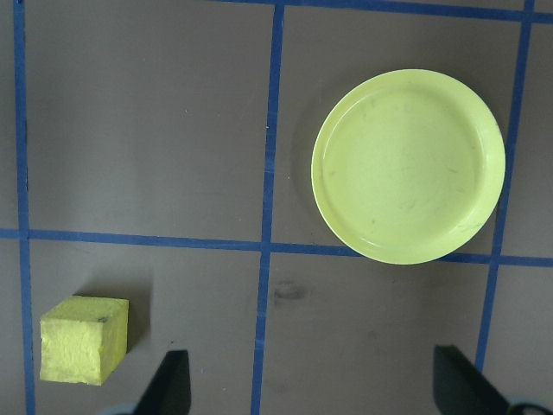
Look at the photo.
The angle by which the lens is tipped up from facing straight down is 9 degrees.
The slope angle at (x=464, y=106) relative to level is 25 degrees.
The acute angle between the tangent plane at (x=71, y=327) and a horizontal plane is 2 degrees.
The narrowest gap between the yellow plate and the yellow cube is 22 cm.
